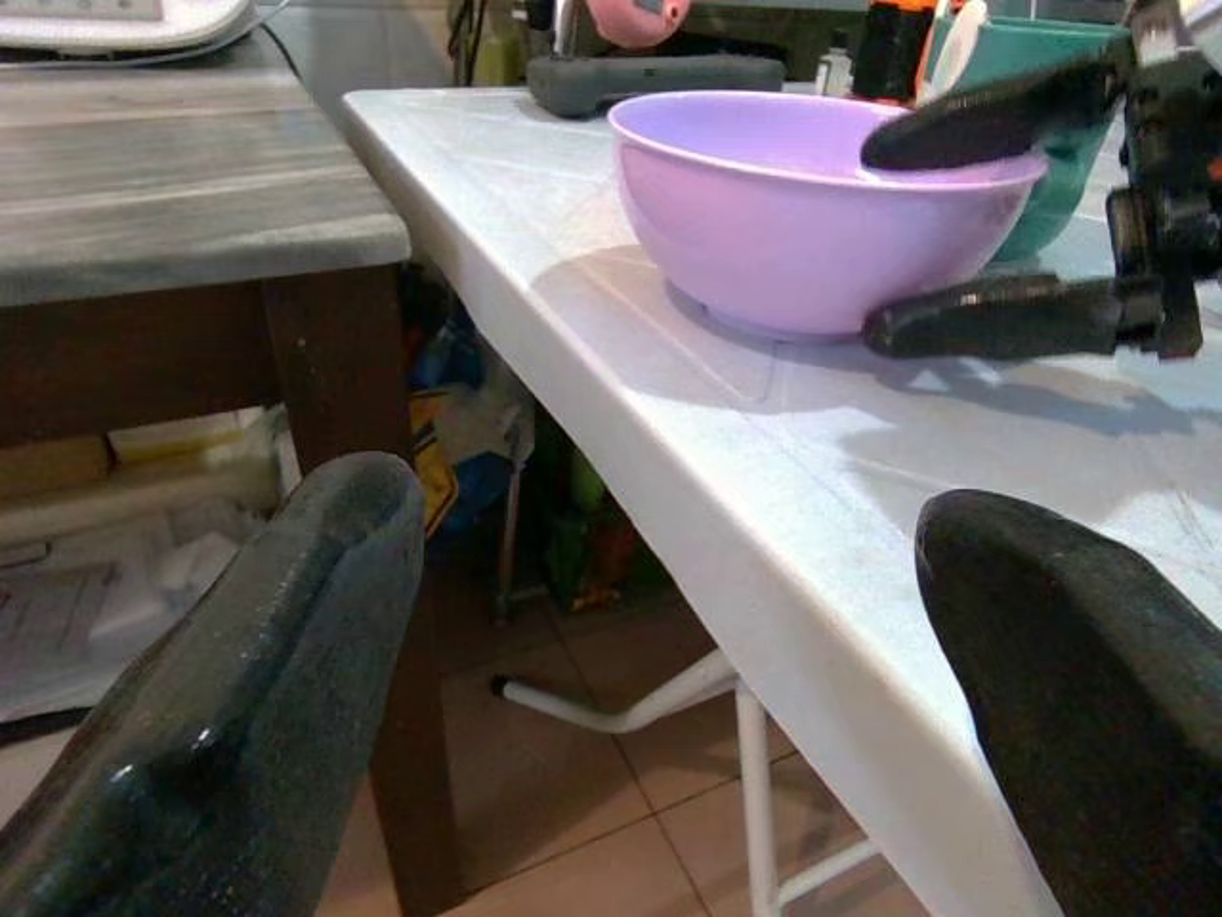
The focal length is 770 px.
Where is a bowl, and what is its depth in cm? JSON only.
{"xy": [757, 209], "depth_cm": 21.7}
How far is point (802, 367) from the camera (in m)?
0.25
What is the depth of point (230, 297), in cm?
33.4
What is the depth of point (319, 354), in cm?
37.0
